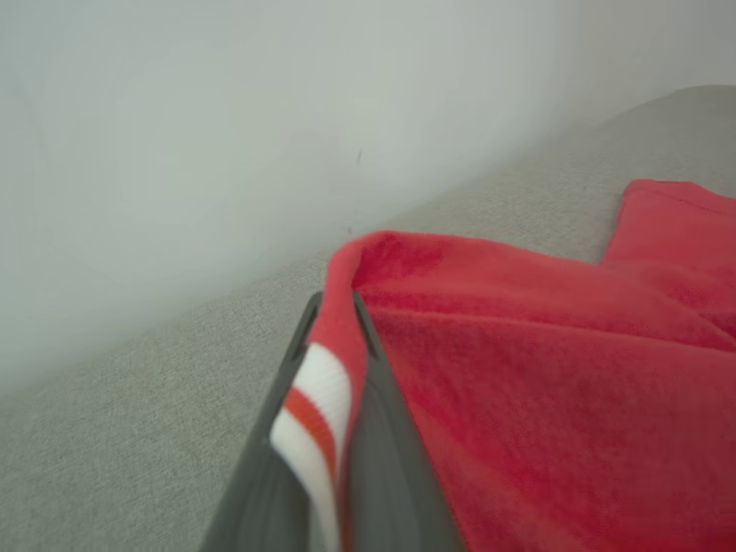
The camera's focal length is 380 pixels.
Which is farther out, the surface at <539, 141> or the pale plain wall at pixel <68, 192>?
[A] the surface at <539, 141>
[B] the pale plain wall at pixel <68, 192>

[A] the surface at <539, 141>

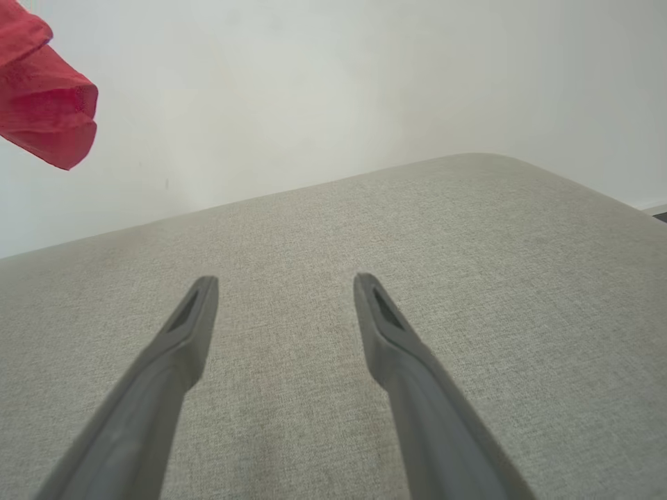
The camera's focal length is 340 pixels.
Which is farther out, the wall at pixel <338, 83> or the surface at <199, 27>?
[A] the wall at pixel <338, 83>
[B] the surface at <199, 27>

[A] the wall at pixel <338, 83>

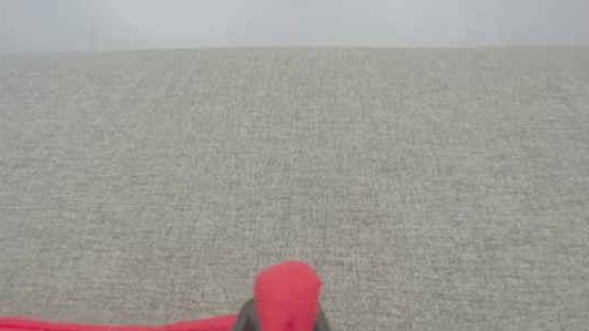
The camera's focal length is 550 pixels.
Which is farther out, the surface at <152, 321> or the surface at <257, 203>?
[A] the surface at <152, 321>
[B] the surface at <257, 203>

[B] the surface at <257, 203>

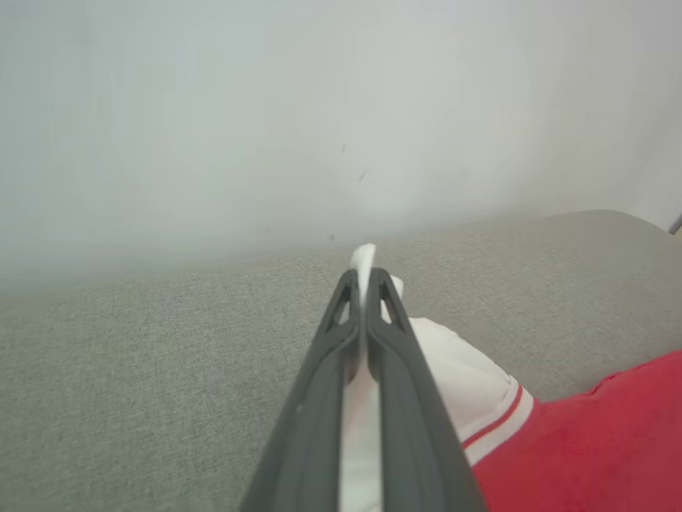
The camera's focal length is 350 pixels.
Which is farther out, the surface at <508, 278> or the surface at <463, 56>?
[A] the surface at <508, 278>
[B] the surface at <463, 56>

[B] the surface at <463, 56>

